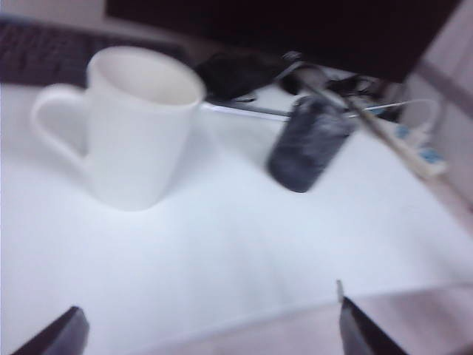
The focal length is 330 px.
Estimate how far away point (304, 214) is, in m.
0.403
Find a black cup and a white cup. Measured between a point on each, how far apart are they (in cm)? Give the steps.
Black cup: at (306, 145), depth ~ 37.9 cm
White cup: at (140, 125), depth ~ 24.3 cm
Gap in the image plane ~ 14.6 cm
Depth gap = 37.9 - 24.3 = 13.6 cm
Straight-line distance = sqrt(gap in the image plane**2 + depth gap**2) = sqrt(14.6**2 + 13.6**2) = 20.0 cm
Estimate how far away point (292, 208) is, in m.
0.403
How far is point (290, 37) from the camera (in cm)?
50.2
